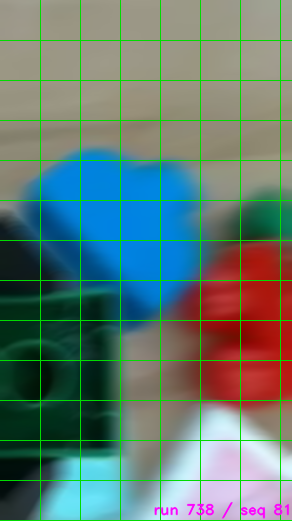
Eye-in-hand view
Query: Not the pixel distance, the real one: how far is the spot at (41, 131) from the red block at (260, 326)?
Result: around 12.1cm
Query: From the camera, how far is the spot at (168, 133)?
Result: around 25.8cm
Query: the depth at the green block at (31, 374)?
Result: around 10.0cm
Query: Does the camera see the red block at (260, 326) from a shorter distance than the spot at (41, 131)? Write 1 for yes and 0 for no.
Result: 1
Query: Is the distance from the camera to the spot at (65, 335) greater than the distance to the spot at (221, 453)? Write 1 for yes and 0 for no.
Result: 0
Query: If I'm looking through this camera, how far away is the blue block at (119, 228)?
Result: around 19.7cm
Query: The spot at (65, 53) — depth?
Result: around 25.5cm
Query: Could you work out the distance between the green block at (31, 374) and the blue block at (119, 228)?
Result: around 10.3cm
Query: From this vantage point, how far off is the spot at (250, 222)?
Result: around 23.1cm
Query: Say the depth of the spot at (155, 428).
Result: around 20.6cm
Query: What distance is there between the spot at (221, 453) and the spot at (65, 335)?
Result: around 11.4cm
